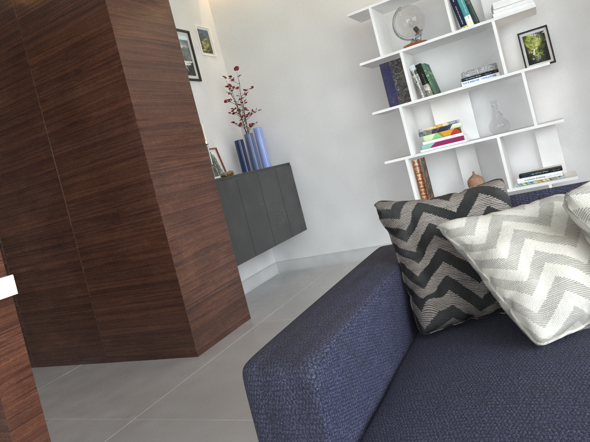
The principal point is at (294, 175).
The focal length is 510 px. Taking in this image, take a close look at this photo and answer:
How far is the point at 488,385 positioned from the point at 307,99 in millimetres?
3280

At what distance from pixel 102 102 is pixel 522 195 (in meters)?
2.21

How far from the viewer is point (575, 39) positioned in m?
3.27

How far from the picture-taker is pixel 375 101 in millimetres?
3892

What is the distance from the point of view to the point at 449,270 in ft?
4.69

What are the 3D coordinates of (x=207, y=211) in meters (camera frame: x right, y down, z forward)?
(-0.53, 0.22, 3.08)

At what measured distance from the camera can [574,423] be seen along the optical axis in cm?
87

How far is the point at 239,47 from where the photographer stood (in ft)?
14.3

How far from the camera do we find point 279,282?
4.06 m

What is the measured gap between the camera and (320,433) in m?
0.95

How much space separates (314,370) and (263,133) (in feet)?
11.2

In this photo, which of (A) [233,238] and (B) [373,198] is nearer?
(A) [233,238]

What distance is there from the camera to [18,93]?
3110 mm

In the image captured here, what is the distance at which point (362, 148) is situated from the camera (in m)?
3.99

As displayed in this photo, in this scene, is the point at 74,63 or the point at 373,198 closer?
the point at 74,63

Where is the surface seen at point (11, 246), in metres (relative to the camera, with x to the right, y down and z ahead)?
(-1.85, 0.46, 3.32)

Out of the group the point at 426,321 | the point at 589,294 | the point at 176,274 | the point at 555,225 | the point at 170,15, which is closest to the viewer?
the point at 589,294

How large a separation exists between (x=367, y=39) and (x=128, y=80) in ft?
6.25

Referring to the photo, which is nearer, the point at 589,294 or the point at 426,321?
the point at 589,294

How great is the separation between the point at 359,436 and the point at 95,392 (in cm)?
201

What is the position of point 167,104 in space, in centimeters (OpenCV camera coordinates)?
(-75, -42, 297)

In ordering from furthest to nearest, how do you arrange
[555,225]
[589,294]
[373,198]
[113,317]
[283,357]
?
[373,198] → [113,317] → [555,225] → [589,294] → [283,357]

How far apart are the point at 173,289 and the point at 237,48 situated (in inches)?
92.7
